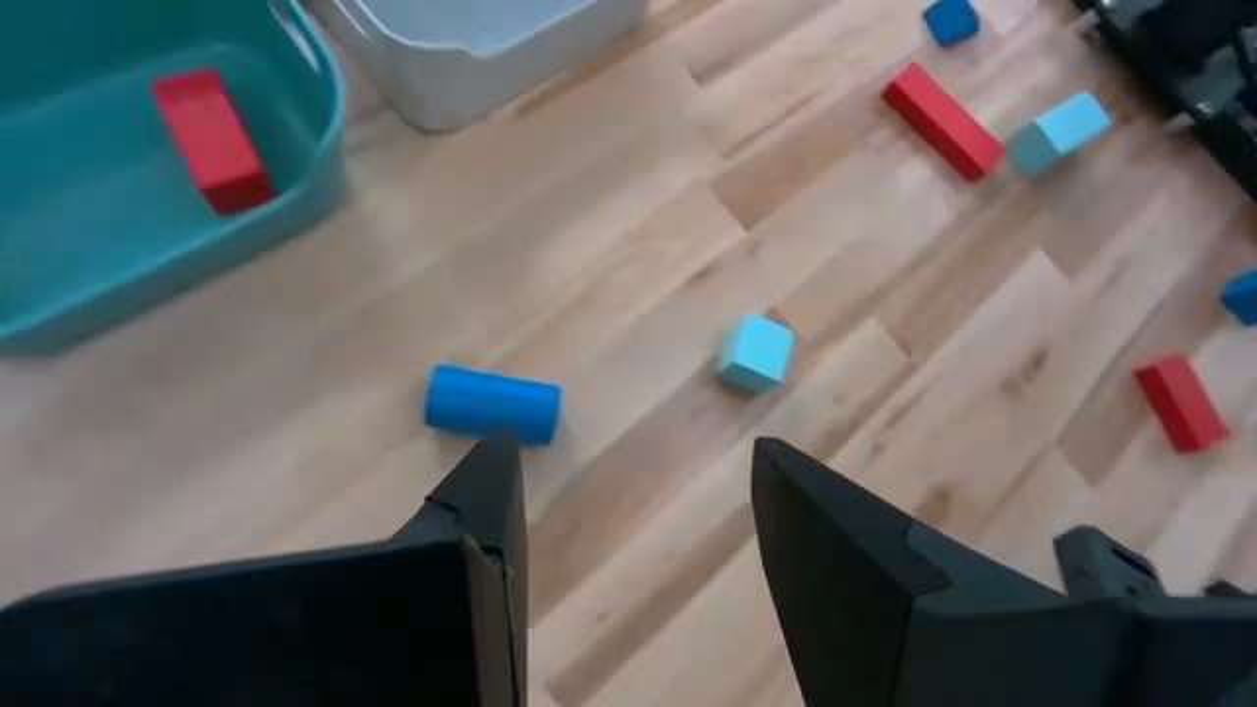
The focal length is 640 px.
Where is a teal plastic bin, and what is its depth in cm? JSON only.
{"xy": [114, 236], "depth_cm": 30.1}
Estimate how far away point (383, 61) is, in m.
0.305
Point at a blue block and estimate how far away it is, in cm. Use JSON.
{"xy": [478, 401], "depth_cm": 29.6}
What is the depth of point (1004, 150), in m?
0.448
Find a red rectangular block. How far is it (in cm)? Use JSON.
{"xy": [1167, 380], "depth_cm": 41.1}
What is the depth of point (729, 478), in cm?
34.4
